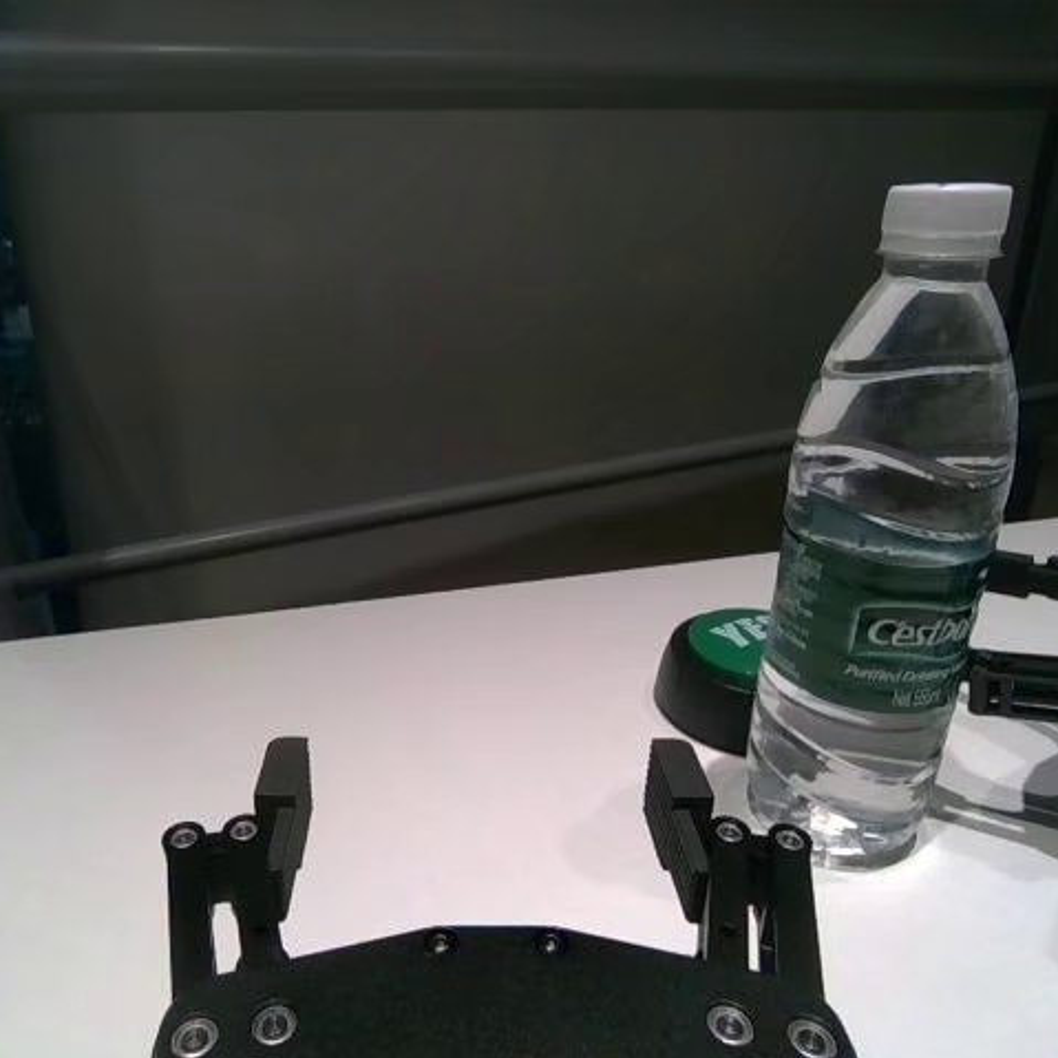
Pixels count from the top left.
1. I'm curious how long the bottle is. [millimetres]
237
